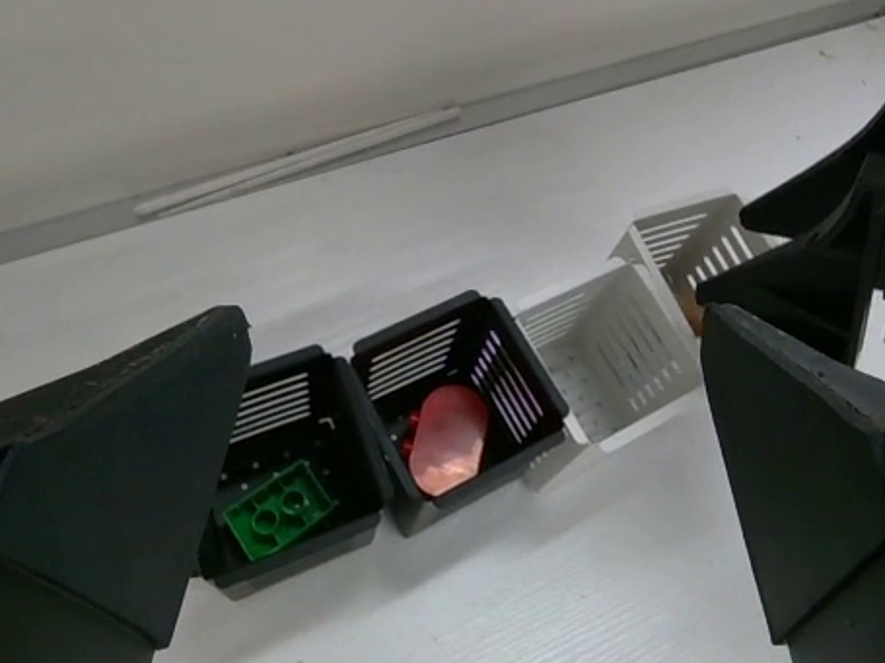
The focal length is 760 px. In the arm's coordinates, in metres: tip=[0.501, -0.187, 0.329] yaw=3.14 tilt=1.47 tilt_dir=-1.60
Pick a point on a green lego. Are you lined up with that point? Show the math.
Green lego: at (288, 504)
Going straight down, the gripper lands at: (372, 583)
Gap right in the image ≈ -0.048 m
Gap up in the image ≈ 0.036 m
Image right, in the arm's axes = (cos(yaw), sin(yaw)) = (cos(3.14), sin(3.14)) = (-1.000, 0.002)
Image up, in the arm's axes = (-sin(yaw), cos(yaw)) = (-0.002, -1.000)
Move = gap right · image right + gap up · image up = -0.048 · (-1.000, 0.002) + 0.036 · (-0.002, -1.000) = (0.048, -0.036) m
Target = tip + move = (0.501, -0.187) + (0.048, -0.036) = (0.549, -0.223) m
Length of the move = √(0.048² + (-0.036)²) = 0.060 m
Lined up (within 0.02 m)? 0.060 ≥ 0.02, so no
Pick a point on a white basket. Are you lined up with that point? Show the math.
White basket: at (613, 339)
Going straight down, the gripper lands at: (372, 583)
Gap right in the image ≈ 0.129 m
Gap up in the image ≈ 0.129 m
Image right, in the arm's axes = (cos(yaw), sin(yaw)) = (cos(3.14), sin(3.14)) = (-1.000, 0.002)
Image up, in the arm's axes = (-sin(yaw), cos(yaw)) = (-0.002, -1.000)
Move = gap right · image right + gap up · image up = 0.129 · (-1.000, 0.002) + 0.129 · (-0.002, -1.000) = (-0.129, -0.129) m
Target = tip + move = (0.501, -0.187) + (-0.129, -0.129) = (0.372, -0.316) m
Length of the move = √((-0.129)² + (-0.129)²) = 0.182 m
Lined up (within 0.02 m)? 0.182 ≥ 0.02, so no
